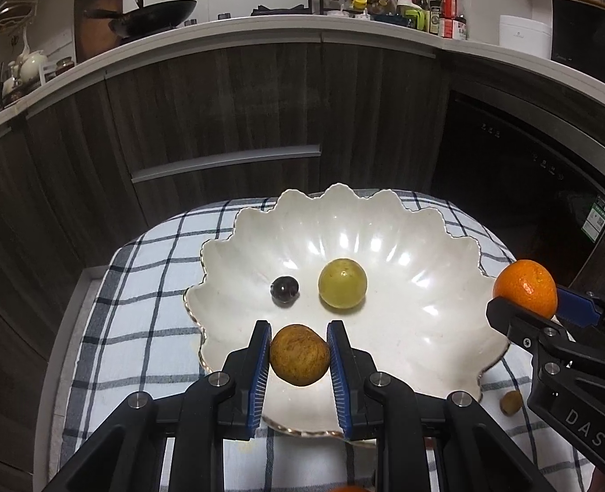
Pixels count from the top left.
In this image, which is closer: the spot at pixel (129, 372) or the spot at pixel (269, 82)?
the spot at pixel (129, 372)
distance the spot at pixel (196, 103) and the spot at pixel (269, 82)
about 198 mm
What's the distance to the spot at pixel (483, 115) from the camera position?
about 540 mm
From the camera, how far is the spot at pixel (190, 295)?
about 201 mm
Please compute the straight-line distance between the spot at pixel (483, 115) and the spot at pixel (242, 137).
about 659 mm
